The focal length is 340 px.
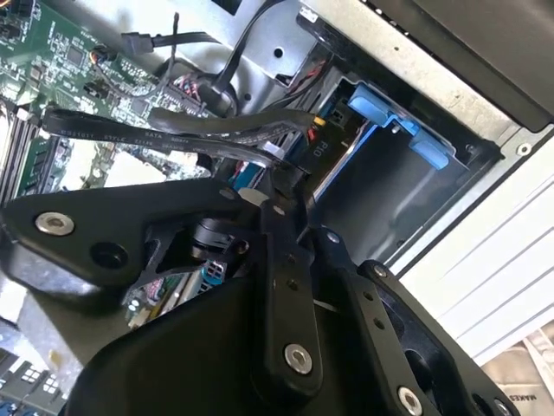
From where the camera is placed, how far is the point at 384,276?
0.113m

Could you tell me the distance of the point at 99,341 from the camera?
0.063 meters

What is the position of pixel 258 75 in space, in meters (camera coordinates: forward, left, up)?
(0.273, 0.014, 0.105)

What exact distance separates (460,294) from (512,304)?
0.191ft

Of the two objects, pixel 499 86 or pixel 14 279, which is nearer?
pixel 14 279

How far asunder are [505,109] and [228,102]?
20.6 centimetres

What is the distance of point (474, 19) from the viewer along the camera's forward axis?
0.351ft

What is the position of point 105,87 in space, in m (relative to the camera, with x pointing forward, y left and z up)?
(0.275, 0.138, 0.096)

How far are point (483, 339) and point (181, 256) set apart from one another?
1.374 ft

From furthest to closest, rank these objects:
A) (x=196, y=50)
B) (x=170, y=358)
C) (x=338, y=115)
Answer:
(x=196, y=50) → (x=338, y=115) → (x=170, y=358)

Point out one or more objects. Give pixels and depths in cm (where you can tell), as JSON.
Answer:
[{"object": "flat black disk wire", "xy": [126, 133]}, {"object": "blue carrier", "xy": [389, 116], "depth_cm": 14.5}]

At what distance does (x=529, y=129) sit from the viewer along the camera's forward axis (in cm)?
12.1

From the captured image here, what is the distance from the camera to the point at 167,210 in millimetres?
91

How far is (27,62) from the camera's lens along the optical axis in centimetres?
27.2

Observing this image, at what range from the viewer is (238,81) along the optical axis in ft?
0.899

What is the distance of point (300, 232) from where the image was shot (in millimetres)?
122

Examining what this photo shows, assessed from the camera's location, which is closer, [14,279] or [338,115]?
[14,279]

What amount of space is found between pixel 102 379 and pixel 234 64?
0.169m
